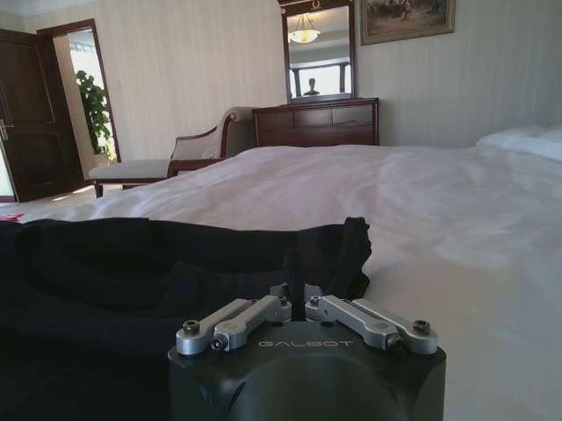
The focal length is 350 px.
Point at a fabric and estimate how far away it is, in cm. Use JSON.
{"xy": [465, 221], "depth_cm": 49.2}
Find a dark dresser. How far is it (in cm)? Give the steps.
Pixel: (344, 122)
Edge pixels: (256, 124), (378, 121)
Span in pixels = √((378 − 256)² + (124 − 121)²) = 122 px
Real span ≈ 111.6 cm
Distance from the camera = focal length × real span ÷ span in pixels = 350 × 111.6 ÷ 122 = 320.2 cm
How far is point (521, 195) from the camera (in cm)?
58.1
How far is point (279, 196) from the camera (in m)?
0.69
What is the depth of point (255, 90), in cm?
367.7
